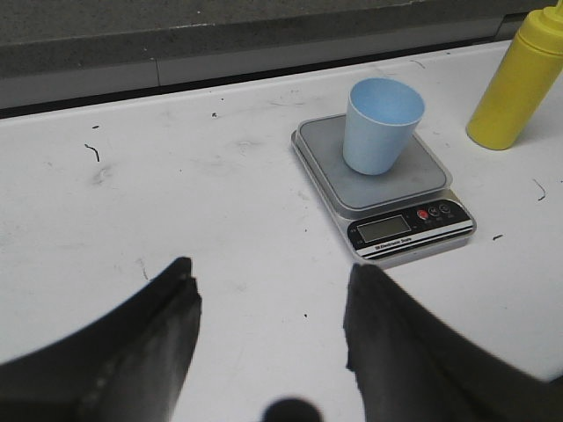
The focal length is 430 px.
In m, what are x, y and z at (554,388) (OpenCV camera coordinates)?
(0.042, 0.030, 0.066)

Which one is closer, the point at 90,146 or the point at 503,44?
the point at 90,146

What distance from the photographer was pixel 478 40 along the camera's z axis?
0.77 metres

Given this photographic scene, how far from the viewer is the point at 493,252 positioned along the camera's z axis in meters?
0.47

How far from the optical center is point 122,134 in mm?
535

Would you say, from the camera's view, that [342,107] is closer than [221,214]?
No

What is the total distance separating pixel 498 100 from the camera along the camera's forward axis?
0.54 meters

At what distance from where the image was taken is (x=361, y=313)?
0.11 metres

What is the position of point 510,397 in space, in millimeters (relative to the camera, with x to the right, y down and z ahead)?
(33, 30, 63)

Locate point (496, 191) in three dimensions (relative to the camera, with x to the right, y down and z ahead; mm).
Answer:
(261, 0, 529)

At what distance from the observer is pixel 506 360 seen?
388mm

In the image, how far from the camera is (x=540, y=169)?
22.17 inches

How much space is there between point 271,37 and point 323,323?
0.39 meters

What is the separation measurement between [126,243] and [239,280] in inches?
4.76

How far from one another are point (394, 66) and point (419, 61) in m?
0.05

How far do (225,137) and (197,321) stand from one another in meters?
0.45

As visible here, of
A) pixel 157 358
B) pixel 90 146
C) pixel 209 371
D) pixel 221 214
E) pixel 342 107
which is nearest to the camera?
pixel 157 358

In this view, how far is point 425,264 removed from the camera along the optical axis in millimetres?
448

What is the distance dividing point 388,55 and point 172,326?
2.278 feet

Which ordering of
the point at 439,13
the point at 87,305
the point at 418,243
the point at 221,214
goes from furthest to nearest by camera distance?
1. the point at 439,13
2. the point at 221,214
3. the point at 418,243
4. the point at 87,305

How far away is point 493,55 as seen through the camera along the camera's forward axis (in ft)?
2.44

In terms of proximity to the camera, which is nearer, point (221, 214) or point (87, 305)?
point (87, 305)

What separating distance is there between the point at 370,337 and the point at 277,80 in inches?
22.61
